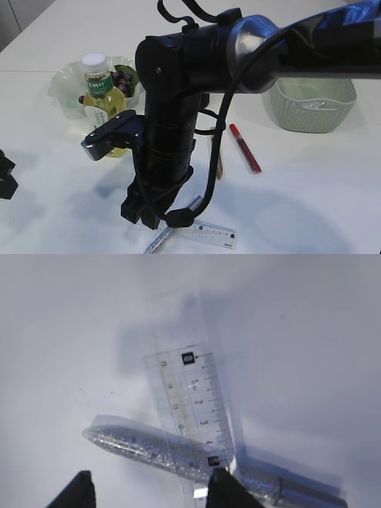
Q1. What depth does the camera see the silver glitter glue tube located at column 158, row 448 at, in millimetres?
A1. 184 mm

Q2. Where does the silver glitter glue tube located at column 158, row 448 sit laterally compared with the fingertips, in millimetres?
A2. 6 mm to the right

